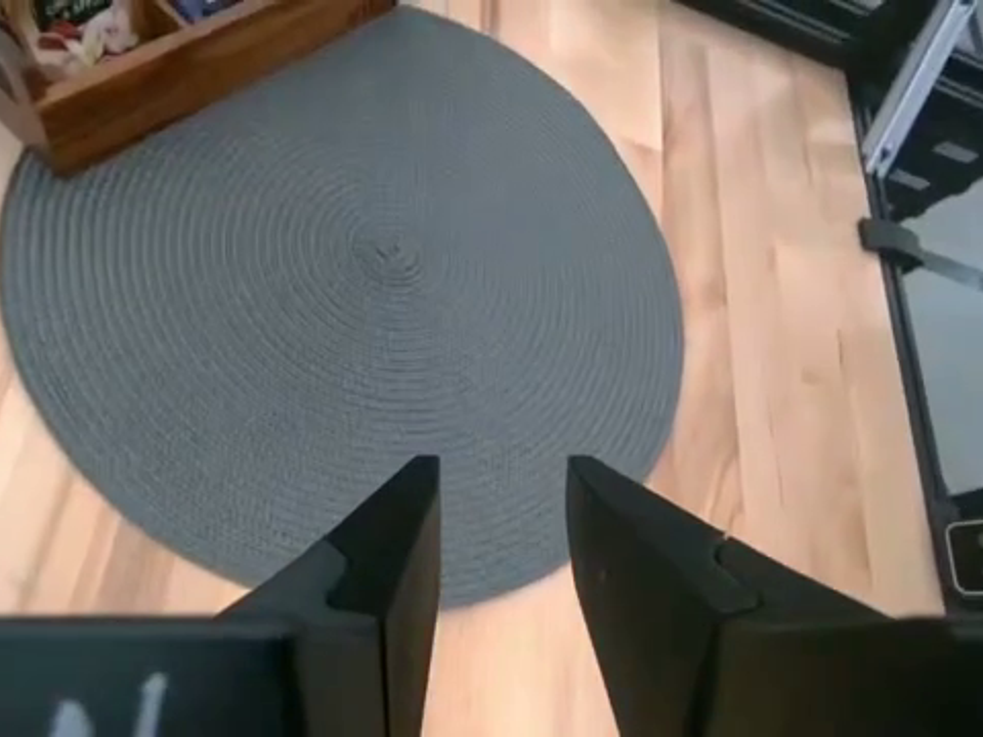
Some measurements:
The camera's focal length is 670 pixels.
### how to center the jaws on the wooden tray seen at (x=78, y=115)? left or right, up or down, how much
(Unit: cm)
left 17.5cm, up 6.4cm

### How much further along its pointing direction must the tool tip go to reach the level of the wooden tray? (Unit: cm)
about 21.8cm

